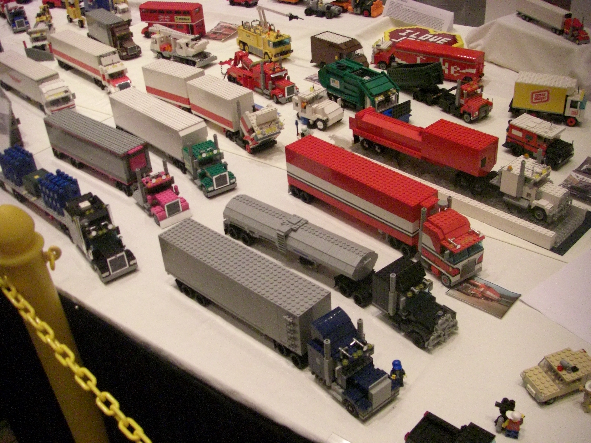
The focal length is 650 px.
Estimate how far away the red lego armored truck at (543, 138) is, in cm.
133.4
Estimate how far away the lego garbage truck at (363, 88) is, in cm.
157.7
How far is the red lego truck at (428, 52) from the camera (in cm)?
175.0
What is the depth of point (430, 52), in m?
1.718
